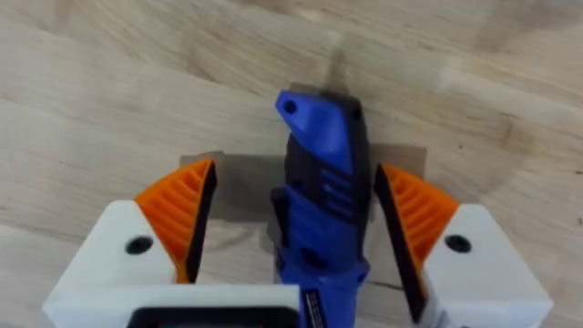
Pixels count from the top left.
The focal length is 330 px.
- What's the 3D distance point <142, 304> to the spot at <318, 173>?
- 0.113m.
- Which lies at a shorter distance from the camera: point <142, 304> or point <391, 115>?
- Point <142, 304>.
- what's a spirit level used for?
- it's used to check whether a surface is perfectly horizontal or vertical.
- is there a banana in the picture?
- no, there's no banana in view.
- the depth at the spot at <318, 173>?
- 0.193m.
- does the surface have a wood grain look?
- yes, it has a wood grain pattern.
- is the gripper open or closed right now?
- it's open
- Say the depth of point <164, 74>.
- 0.194m.
